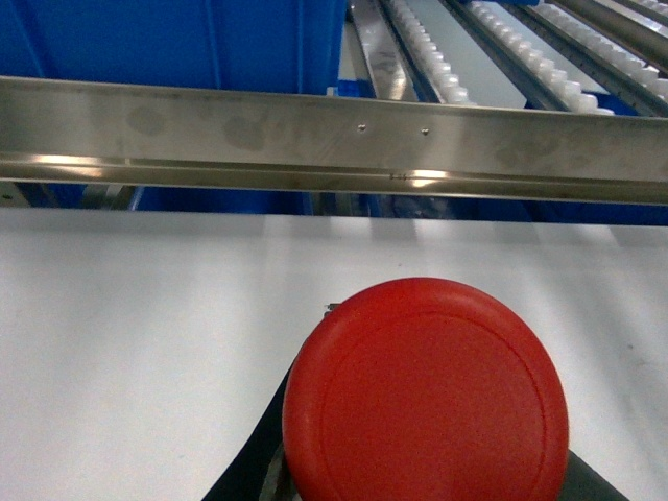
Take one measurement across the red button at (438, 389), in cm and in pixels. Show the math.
Physical span ≈ 4.1 cm
Edge pixels: (286, 389), (562, 389)
Span in the image = 562 - 286 = 276 px
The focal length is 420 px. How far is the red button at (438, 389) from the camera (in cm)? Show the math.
Depth = focal length · physical span / span in the image = 420 · 4.1 / 276 = 6.2 cm
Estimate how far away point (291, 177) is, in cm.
39.8
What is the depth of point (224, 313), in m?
0.417
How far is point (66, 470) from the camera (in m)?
0.326
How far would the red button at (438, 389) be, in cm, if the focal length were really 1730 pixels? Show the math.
Depth = focal length · physical span / span in the image = 1730 · 4.1 / 276 = 25.7 cm
